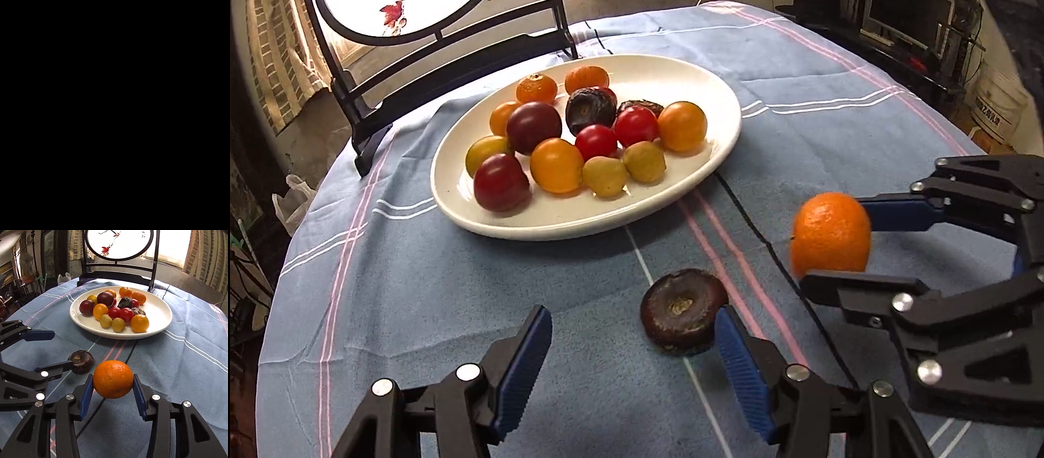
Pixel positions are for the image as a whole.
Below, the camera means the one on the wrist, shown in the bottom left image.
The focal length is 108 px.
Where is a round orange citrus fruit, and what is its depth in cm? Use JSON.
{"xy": [113, 379], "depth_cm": 10.1}
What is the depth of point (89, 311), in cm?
23.8
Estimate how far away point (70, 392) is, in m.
0.144
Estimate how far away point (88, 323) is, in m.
0.233
